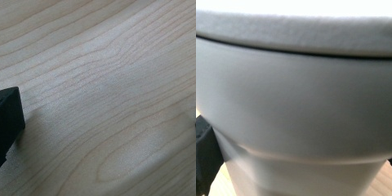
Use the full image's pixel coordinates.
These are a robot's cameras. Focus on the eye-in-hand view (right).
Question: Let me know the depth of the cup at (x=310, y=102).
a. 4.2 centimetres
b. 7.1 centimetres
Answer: a. 4.2 centimetres

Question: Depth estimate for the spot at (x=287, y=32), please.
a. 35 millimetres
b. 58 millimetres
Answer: a. 35 millimetres

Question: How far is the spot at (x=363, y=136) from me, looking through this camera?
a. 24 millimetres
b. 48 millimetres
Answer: b. 48 millimetres

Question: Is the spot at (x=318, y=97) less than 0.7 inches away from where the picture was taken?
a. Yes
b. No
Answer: b. No

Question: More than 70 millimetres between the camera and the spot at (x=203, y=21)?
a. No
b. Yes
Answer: a. No

